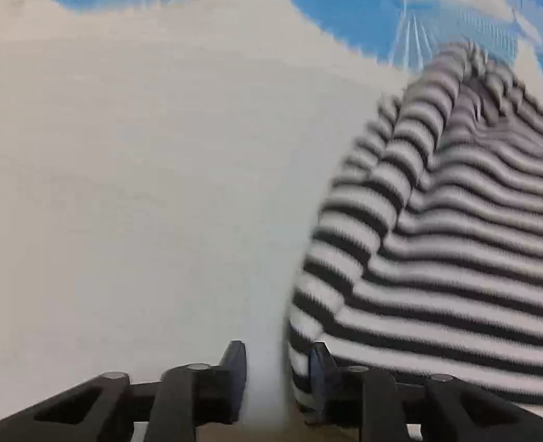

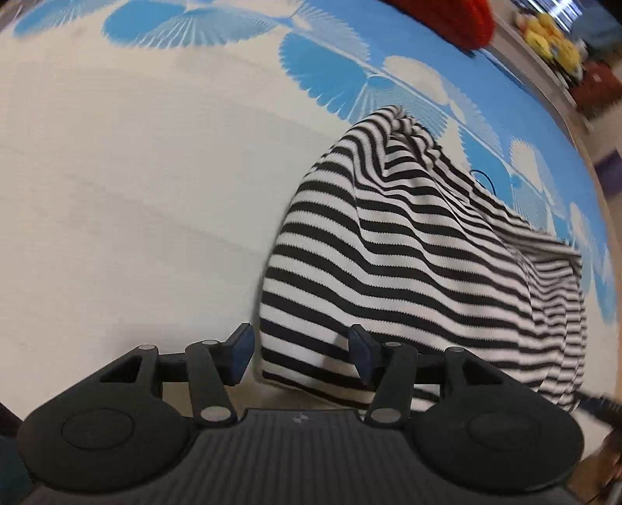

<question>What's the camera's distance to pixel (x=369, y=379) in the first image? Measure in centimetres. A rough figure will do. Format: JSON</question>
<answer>{"estimate_cm": 9}</answer>
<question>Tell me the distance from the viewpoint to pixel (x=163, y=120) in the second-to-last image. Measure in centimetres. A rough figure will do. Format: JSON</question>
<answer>{"estimate_cm": 28}</answer>
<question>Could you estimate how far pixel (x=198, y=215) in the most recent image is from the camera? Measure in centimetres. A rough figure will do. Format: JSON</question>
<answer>{"estimate_cm": 22}</answer>
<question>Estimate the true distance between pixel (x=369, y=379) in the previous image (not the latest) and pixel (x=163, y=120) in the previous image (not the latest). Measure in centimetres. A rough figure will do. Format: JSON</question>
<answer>{"estimate_cm": 24}</answer>
